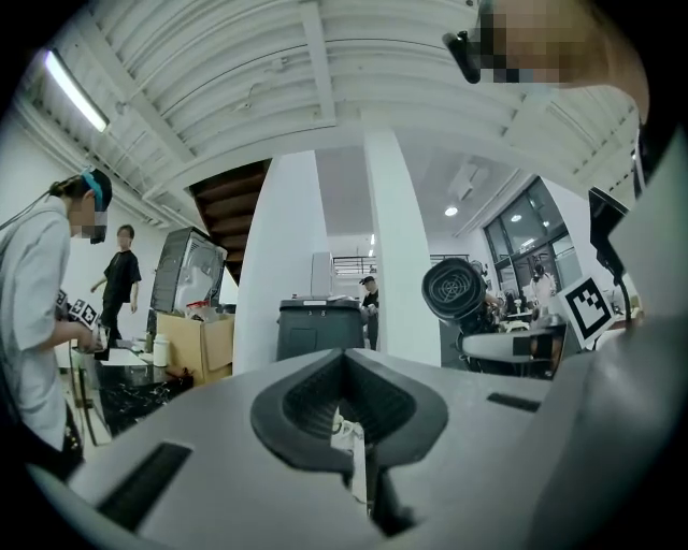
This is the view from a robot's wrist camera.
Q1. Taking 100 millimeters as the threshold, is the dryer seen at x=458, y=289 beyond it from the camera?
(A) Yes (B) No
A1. (A) Yes

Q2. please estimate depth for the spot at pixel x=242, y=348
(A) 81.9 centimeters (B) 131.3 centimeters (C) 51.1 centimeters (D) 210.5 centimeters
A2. (A) 81.9 centimeters

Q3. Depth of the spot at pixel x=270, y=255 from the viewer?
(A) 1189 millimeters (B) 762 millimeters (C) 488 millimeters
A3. (A) 1189 millimeters

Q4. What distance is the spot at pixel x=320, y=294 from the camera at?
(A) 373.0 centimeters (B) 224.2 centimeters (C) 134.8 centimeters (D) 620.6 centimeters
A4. (B) 224.2 centimeters

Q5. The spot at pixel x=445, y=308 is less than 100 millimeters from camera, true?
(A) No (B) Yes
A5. (A) No

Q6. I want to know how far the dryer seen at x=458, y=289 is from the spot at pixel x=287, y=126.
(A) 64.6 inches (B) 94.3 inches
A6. (A) 64.6 inches

